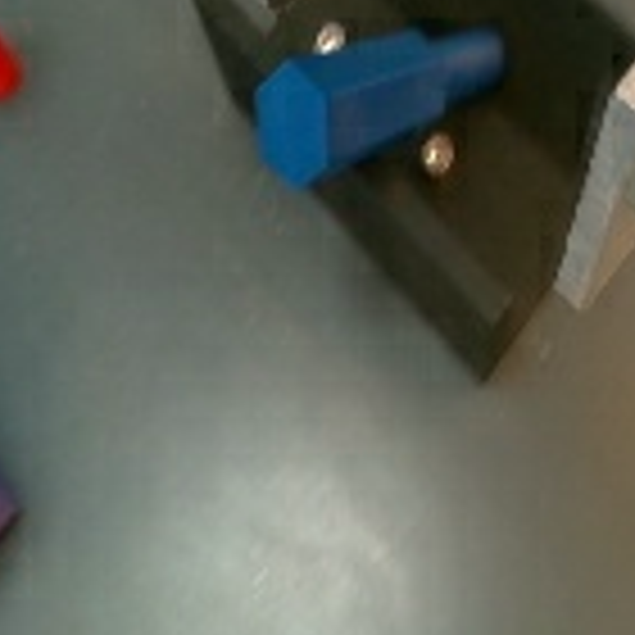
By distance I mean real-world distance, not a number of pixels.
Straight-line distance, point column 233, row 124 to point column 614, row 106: 172 millimetres.
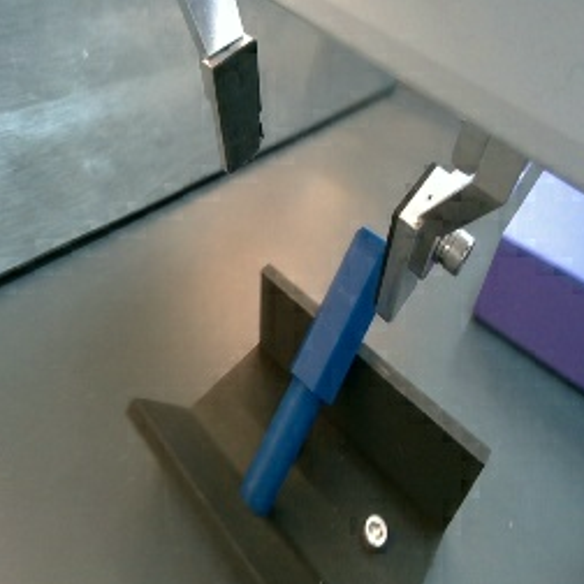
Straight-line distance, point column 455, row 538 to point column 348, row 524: 52 millimetres.
